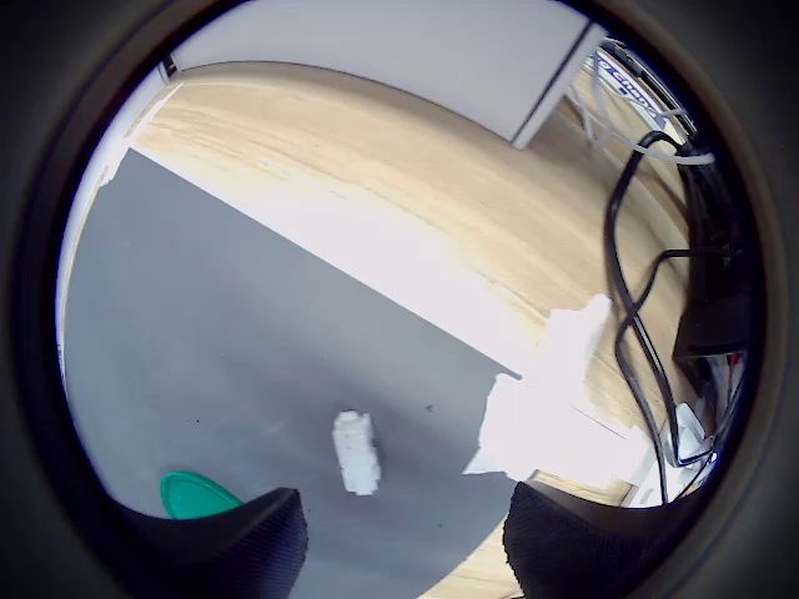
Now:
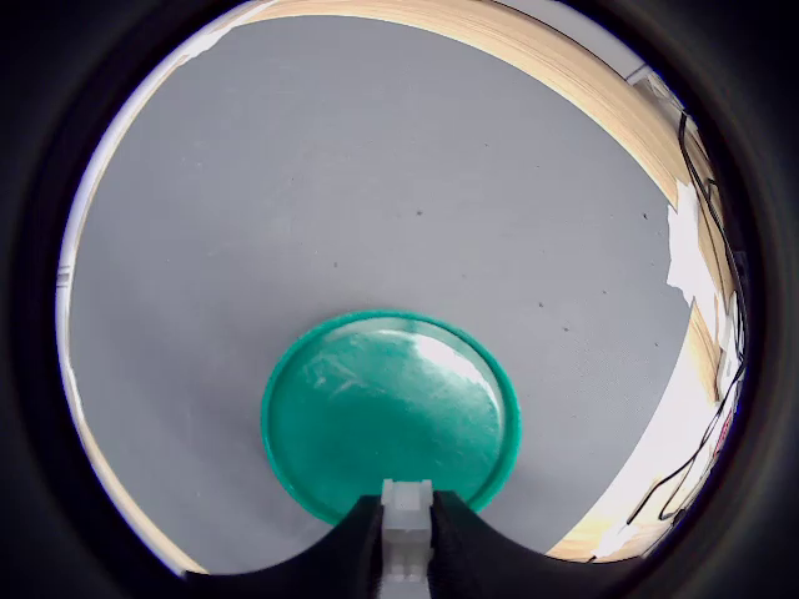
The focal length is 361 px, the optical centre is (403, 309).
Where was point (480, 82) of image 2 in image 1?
[235, 279]
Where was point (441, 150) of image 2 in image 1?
[202, 369]
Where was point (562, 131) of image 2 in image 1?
[310, 326]
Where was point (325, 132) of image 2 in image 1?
[147, 344]
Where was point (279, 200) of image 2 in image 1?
[138, 391]
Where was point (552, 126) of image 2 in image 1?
[298, 323]
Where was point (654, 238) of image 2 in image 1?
[442, 429]
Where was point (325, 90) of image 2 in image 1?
[145, 297]
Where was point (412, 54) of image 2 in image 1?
[193, 244]
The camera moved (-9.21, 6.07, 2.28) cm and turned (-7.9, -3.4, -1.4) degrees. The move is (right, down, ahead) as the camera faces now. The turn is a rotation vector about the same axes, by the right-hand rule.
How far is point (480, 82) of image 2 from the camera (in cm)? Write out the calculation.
In image 1: (235, 279)
Lens distortion: too large to triangulate
Depth ≈ 10.8 cm
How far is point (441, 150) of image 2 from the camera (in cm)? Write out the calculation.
In image 1: (202, 369)
Lens distortion: too large to triangulate
Depth ≈ 10.9 cm
